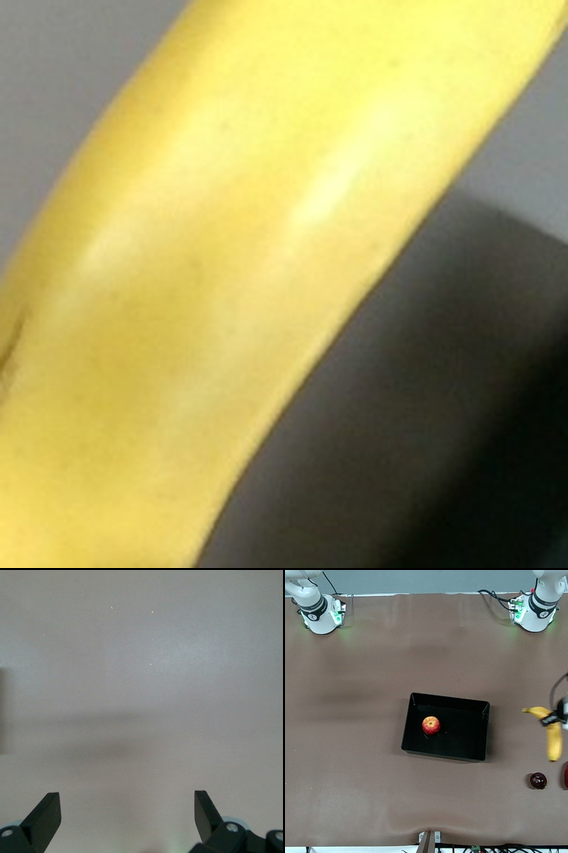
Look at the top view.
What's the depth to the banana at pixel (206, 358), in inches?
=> Looks like 5 in.
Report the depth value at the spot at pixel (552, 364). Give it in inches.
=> I'd estimate 16 in.
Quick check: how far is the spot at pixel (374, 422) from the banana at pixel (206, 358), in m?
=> It's about 0.30 m.
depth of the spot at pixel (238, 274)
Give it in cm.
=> About 12 cm from the camera.
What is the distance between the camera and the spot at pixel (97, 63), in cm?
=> 37 cm.
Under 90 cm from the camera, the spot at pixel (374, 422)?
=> Yes.
